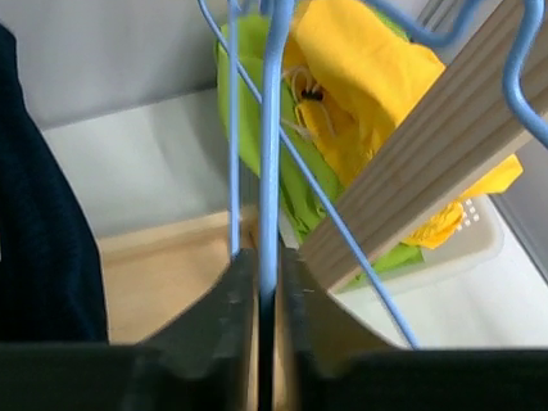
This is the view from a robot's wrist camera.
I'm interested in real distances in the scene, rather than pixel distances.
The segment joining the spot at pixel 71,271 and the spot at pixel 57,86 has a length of 17.0 in.
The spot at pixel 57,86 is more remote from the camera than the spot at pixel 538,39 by 15.5 in.
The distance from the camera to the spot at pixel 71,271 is 8.5 in.
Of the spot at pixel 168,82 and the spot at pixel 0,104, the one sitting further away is the spot at pixel 168,82.
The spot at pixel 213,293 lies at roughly 4.2 in from the camera.
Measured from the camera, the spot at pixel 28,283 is 8.3 in away.
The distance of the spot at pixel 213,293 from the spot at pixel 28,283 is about 5.5 in.
